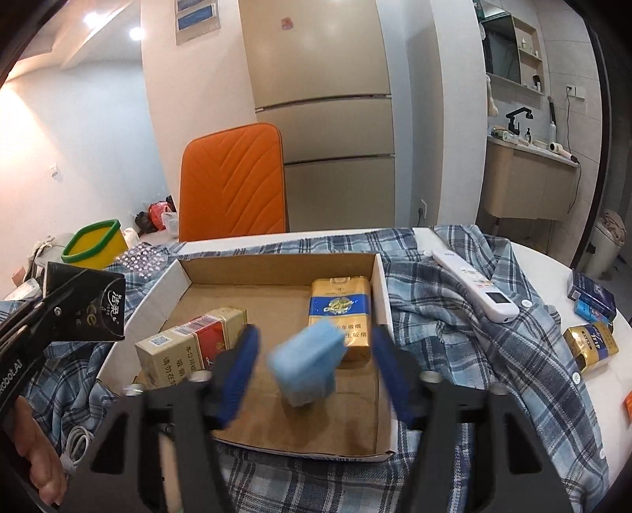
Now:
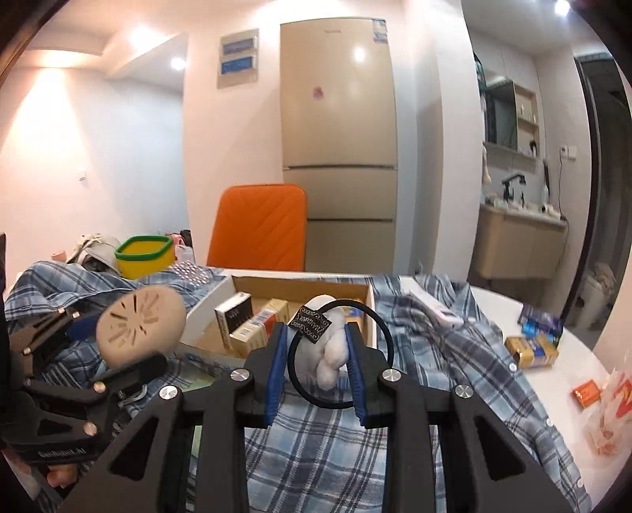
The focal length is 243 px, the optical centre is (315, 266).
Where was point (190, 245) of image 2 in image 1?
[175, 211]
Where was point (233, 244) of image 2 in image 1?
[203, 207]
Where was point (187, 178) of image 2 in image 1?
[158, 143]
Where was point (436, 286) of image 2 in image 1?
[465, 242]
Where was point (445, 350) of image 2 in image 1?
[496, 360]
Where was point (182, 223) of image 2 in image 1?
[164, 189]
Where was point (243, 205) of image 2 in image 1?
[206, 158]
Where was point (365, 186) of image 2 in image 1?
[355, 118]
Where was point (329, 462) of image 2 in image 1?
out of view
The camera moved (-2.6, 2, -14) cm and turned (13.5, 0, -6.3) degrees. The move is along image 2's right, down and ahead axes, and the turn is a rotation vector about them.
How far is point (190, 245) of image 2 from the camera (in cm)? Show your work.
Same point in image 1: (175, 211)
Lens distortion: too large to triangulate
Depth by eye ≈ 263.9 cm
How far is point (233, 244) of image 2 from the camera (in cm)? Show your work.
Same point in image 1: (203, 207)
Lens distortion: too large to triangulate
Depth by eye ≈ 75.6 cm
